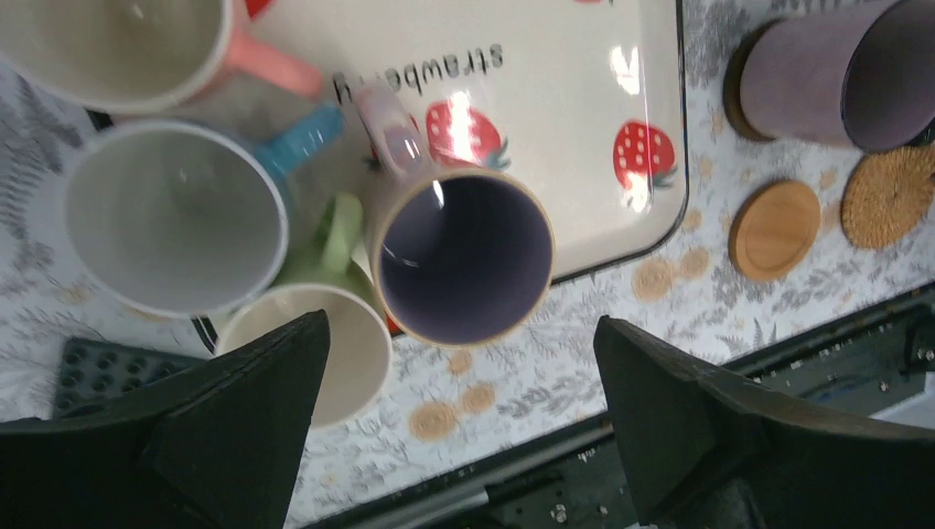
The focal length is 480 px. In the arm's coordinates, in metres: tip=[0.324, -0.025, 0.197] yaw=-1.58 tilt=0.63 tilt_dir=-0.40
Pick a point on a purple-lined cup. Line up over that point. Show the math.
Purple-lined cup: at (459, 239)
Spot straight below the gripper: (395, 221)
Error right in the picture ≈ 0.040 m
Error up in the picture ≈ -0.013 m
Picture right, in the arm's axes = (cos(yaw), sin(yaw)) = (cos(-1.58), sin(-1.58)) = (-0.009, -1.000)
Picture up, in the arm's axes = (-sin(yaw), cos(yaw)) = (1.000, -0.009)
Move = error right × picture right + error up × picture up = 0.040 × (-0.009, -1.000) + (-0.013) × (1.000, -0.009) = (-0.013, -0.040) m
Goal = tip + move = (0.324, -0.025) + (-0.013, -0.040) = (0.311, -0.065) m
Distance to move = √((-0.013)² + (-0.040)²) = 0.042 m
Lined up before the move (within 0.02 m)? 0.042 ≥ 0.02, so no
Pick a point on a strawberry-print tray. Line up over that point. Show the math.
Strawberry-print tray: at (534, 82)
Spot straight below the gripper: (395, 221)
Error right in the picture ≈ 0.095 m
Error up in the picture ≈ 0.089 m
Picture right, in the arm's axes = (cos(yaw), sin(yaw)) = (cos(-1.58), sin(-1.58)) = (-0.009, -1.000)
Picture up, in the arm's axes = (-sin(yaw), cos(yaw)) = (1.000, -0.009)
Move = error right × picture right + error up × picture up = 0.095 × (-0.009, -1.000) + 0.089 × (1.000, -0.009) = (0.088, -0.096) m
Goal = tip + move = (0.324, -0.025) + (0.088, -0.096) = (0.412, -0.121) m
Distance to move = √(0.088² + (-0.096)²) = 0.130 m
Lined up before the move (within 0.02 m)? 0.130 ≥ 0.02, so no
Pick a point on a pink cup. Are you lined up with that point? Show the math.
Pink cup: at (125, 55)
Spot straight below the gripper: (395, 221)
Error right in the picture ≈ -0.132 m
Error up in the picture ≈ 0.095 m
Picture right, in the arm's axes = (cos(yaw), sin(yaw)) = (cos(-1.58), sin(-1.58)) = (-0.009, -1.000)
Picture up, in the arm's axes = (-sin(yaw), cos(yaw)) = (1.000, -0.009)
Move = error right × picture right + error up × picture up = -0.132 × (-0.009, -1.000) + 0.095 × (1.000, -0.009) = (0.096, 0.131) m
Goal = tip + move = (0.324, -0.025) + (0.096, 0.131) = (0.420, 0.106) m
Distance to move = √(0.096² + 0.131²) = 0.162 m
Lined up (within 0.02 m)? 0.162 ≥ 0.02, so no
